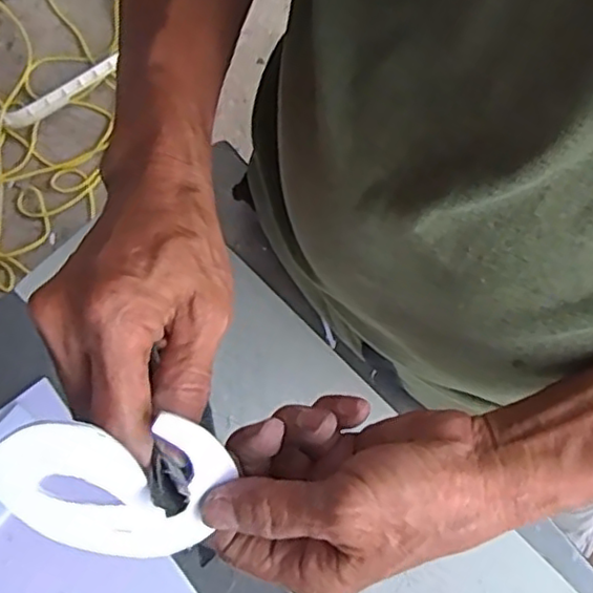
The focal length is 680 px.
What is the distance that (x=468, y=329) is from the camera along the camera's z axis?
0.297 metres

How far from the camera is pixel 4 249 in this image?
1.405 m

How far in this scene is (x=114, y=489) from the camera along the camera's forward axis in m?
0.272

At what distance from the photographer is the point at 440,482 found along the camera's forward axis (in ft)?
0.837

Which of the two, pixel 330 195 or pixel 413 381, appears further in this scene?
pixel 413 381

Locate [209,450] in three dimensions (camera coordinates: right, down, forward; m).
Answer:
(-0.035, 0.063, 0.276)

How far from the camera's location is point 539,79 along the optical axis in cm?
21.3

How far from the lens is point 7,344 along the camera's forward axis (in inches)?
20.65

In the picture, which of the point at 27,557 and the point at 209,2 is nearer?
the point at 209,2

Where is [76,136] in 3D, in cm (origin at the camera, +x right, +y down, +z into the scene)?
(-45.2, -32.9, 147.9)

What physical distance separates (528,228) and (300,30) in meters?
0.149

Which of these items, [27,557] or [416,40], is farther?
[27,557]

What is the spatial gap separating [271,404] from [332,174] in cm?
23.9

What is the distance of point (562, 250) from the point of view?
0.852 ft

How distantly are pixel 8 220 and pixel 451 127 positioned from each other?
4.361ft

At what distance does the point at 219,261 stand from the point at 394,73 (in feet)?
0.356

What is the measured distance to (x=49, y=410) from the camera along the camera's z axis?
1.686ft

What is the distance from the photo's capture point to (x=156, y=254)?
0.928 ft

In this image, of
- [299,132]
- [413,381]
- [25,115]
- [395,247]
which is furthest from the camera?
[25,115]

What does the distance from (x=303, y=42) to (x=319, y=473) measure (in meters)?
0.200

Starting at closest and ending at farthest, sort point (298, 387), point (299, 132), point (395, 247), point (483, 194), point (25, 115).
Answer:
point (483, 194)
point (395, 247)
point (299, 132)
point (298, 387)
point (25, 115)

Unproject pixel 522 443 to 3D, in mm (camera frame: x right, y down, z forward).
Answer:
(94, 61, 269)

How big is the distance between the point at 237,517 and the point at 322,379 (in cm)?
23.4
